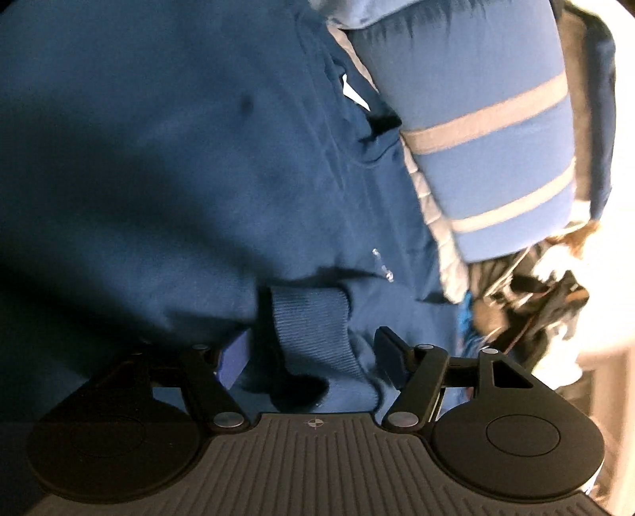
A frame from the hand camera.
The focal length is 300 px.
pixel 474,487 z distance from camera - 37 millimeters
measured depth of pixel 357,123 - 258 millimeters
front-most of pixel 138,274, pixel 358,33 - Pixel 138,274
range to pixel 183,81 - 107 millimeters
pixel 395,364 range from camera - 109 millimeters
